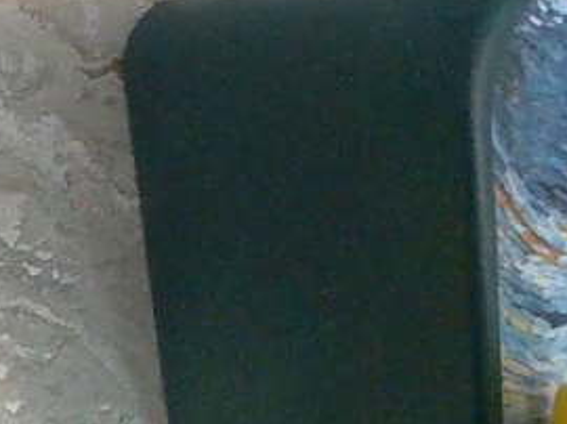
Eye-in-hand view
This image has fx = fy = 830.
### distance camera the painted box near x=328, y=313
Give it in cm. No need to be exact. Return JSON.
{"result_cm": 11}

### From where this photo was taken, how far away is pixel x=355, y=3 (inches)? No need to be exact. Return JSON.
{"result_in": 4}

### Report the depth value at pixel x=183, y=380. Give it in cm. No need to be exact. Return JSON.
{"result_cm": 15}

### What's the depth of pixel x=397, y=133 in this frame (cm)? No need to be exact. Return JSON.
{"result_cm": 9}

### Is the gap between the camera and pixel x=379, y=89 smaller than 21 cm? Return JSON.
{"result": true}

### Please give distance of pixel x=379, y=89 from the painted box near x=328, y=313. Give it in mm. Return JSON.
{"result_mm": 32}

